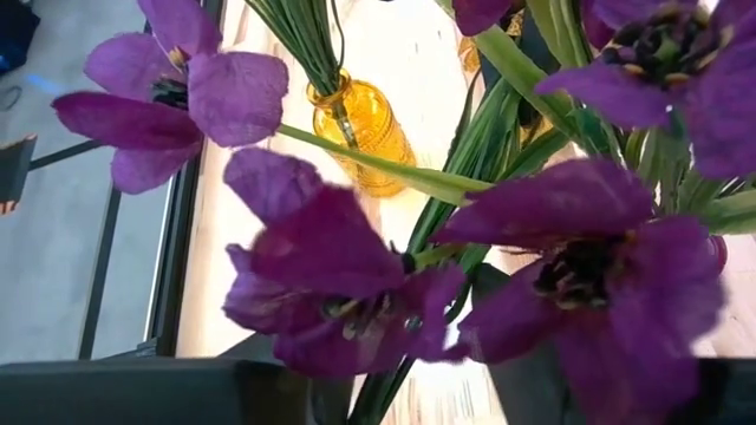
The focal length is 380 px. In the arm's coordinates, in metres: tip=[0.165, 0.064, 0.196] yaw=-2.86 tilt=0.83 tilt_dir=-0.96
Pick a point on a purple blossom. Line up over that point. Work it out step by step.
Purple blossom: pixel (618, 295)
Spot straight below the gripper: (417, 283)
Offset right in the image ≈ 0.041 m
Offset up in the image ≈ -0.015 m
Image right, in the arm's axes = (cos(yaw), sin(yaw)) = (cos(-2.86), sin(-2.86)) = (-0.961, -0.278)
Image up, in the arm's axes = (-sin(yaw), cos(yaw)) = (0.278, -0.961)
Move = offset right × image right + offset up × image up = 0.041 × (-0.961, -0.278) + (-0.015) × (0.278, -0.961) = (-0.044, 0.003) m
Target = tip + move = (0.165, 0.064) + (-0.044, 0.003) = (0.121, 0.067) m
Length of the move = √((-0.044)² + 0.003²) = 0.044 m
Already lined up (within 0.02 m)? 0.044 ≥ 0.02, so no
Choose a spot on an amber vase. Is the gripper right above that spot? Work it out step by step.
Amber vase: pixel (358, 99)
Spot straight below the gripper: (417, 283)
Offset right in the image ≈ -0.063 m
Offset up in the image ≈ 0.164 m
Image right, in the arm's axes = (cos(yaw), sin(yaw)) = (cos(-2.86), sin(-2.86)) = (-0.961, -0.278)
Image up, in the arm's axes = (-sin(yaw), cos(yaw)) = (0.278, -0.961)
Move = offset right × image right + offset up × image up = -0.063 × (-0.961, -0.278) + 0.164 × (0.278, -0.961) = (0.106, -0.140) m
Target = tip + move = (0.165, 0.064) + (0.106, -0.140) = (0.271, -0.076) m
Length of the move = √(0.106² + (-0.140)²) = 0.176 m
Lined up (within 0.02 m)? 0.176 ≥ 0.02, so no
